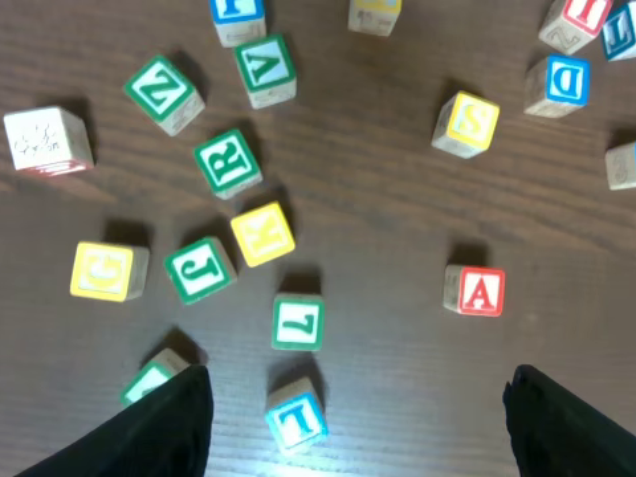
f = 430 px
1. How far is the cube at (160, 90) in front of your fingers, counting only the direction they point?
Approximately 18.7 centimeters
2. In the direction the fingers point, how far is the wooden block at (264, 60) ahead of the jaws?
Approximately 20.4 centimeters
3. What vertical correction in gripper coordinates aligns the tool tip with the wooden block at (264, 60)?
5.5 centimeters up
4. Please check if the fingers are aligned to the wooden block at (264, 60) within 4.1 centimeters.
No
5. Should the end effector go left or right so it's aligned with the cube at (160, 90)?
Left
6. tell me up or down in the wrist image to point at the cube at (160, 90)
Up
